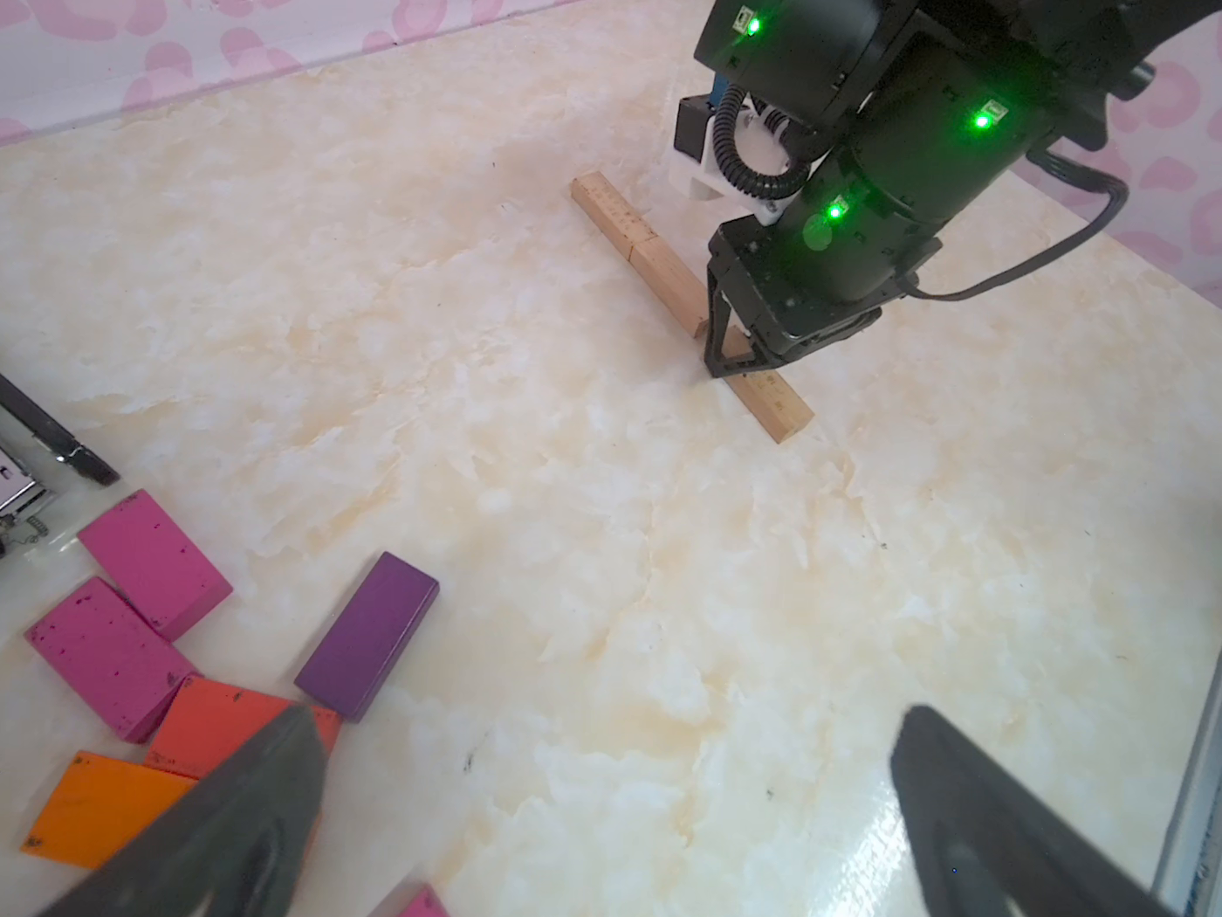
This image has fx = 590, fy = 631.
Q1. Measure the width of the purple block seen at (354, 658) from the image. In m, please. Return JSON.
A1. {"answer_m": 0.030}

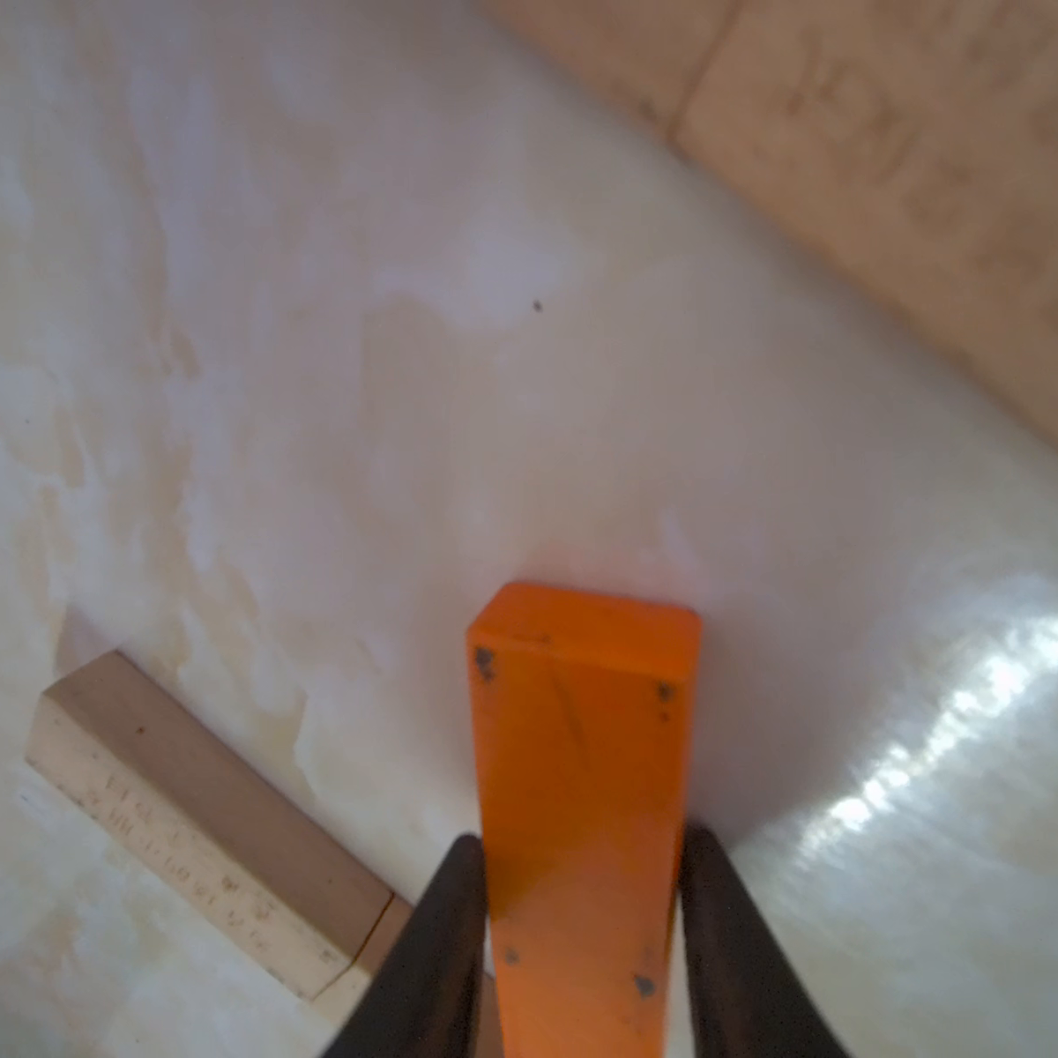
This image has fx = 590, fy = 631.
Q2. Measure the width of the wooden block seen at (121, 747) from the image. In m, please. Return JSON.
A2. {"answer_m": 0.027}

